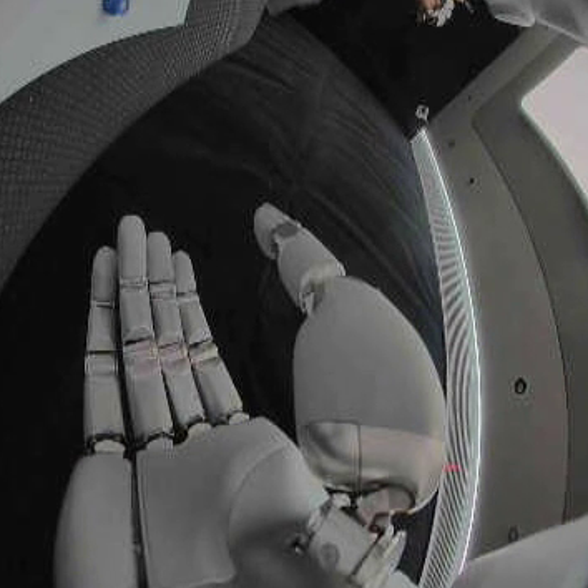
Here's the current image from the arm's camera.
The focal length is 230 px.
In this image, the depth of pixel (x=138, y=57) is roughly 173 millimetres.
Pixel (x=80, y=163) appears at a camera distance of 171 millimetres.
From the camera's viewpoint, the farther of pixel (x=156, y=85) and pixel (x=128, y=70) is pixel (x=156, y=85).
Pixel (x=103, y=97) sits 156 millimetres from the camera.
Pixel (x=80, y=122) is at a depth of 139 millimetres.
